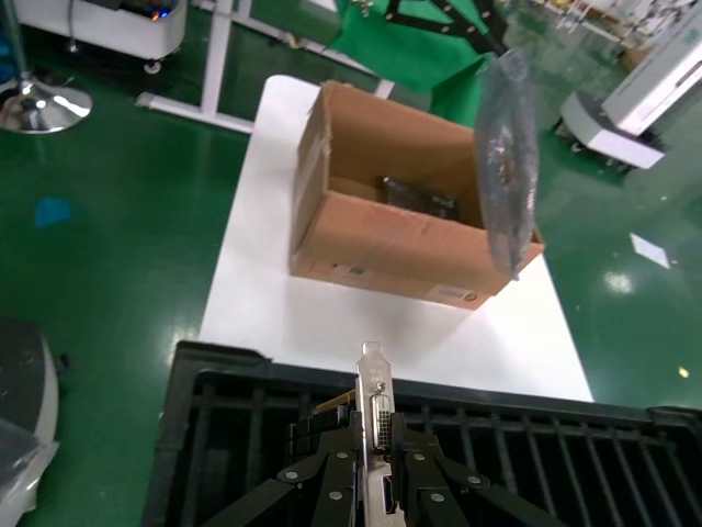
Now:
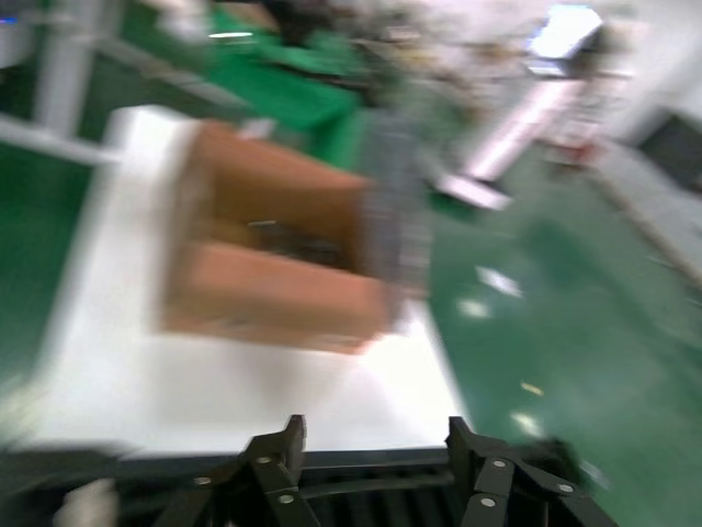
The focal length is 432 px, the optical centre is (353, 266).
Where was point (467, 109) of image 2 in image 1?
[618, 51]
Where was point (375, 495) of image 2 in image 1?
[484, 430]
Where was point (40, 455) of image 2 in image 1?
[209, 351]
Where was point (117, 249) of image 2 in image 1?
[258, 203]
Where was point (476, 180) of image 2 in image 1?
[623, 134]
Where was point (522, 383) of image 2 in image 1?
[669, 362]
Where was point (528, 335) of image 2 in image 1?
[680, 310]
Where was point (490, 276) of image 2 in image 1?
[636, 242]
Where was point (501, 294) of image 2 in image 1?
[648, 263]
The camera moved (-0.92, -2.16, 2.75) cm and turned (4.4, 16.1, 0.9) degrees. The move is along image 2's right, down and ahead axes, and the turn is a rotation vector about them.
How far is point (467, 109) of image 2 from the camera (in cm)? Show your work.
In image 1: (618, 51)
Lens distortion: small
With the camera's turn undone = (618, 51) rotated by (-4.4, -16.1, -0.9) degrees = (464, 110)
Shift in x = 464 - 467 = -3 px, too small to triangulate
Depth by eye ≈ 611.4 cm
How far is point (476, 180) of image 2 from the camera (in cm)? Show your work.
In image 1: (623, 134)
Lens distortion: small
With the camera's turn undone = (623, 134) rotated by (-4.4, -16.1, -0.9) degrees = (471, 180)
Shift in x = 471 - 476 = -5 px, too small to triangulate
Depth by eye ≈ 330.9 cm
